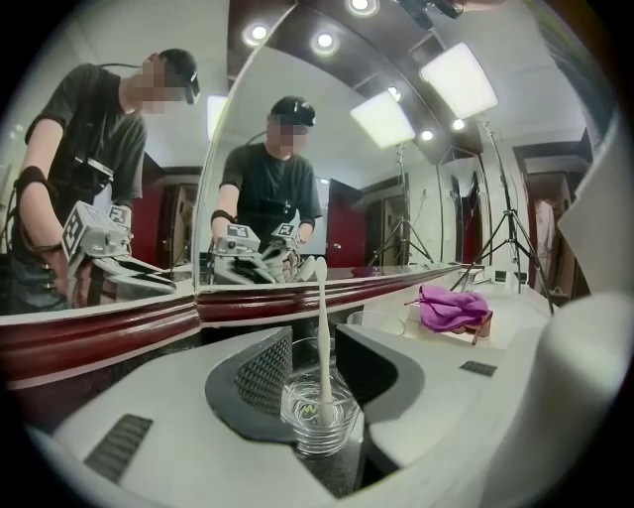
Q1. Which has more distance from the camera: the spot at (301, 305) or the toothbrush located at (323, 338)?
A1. The spot at (301, 305).

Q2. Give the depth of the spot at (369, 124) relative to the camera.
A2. 773mm.

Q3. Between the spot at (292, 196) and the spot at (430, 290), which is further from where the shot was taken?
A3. The spot at (292, 196).

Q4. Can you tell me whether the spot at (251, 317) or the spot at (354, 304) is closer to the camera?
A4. The spot at (251, 317).

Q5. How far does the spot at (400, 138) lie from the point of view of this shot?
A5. 809mm.

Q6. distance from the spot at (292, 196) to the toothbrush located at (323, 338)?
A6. 813mm.

